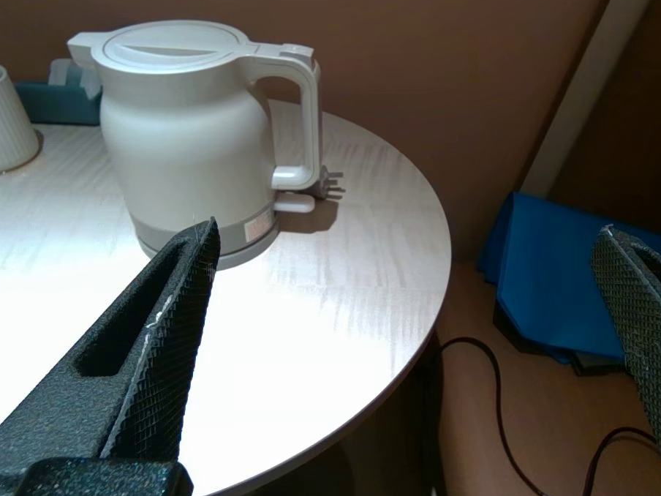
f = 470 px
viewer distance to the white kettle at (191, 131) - 0.341m
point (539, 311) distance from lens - 0.668m
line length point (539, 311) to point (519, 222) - 0.139m
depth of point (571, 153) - 0.743m
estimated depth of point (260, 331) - 0.353m
